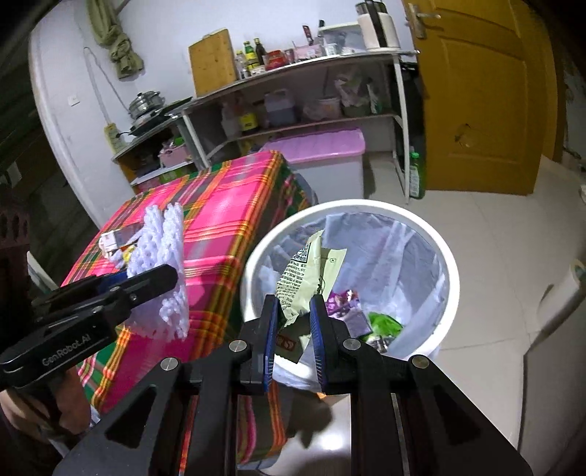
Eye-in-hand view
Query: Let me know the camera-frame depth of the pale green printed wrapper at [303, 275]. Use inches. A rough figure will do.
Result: Somewhere near 5 in.
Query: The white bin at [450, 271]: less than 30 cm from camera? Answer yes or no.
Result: yes
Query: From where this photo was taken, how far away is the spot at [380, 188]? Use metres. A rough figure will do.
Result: About 1.15 m.
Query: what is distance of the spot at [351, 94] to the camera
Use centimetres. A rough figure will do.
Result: Roughly 91 cm.
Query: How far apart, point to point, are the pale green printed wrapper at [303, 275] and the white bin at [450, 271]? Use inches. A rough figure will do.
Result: Around 7 in, point to point.
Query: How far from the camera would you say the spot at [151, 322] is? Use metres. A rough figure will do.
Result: Estimated at 0.13 m.
